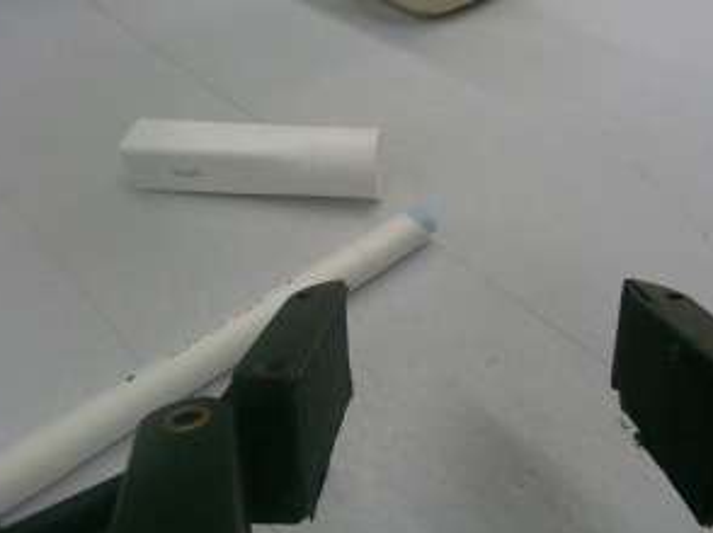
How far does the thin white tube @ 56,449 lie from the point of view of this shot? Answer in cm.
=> 12.5
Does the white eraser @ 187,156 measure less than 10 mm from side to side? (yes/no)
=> no
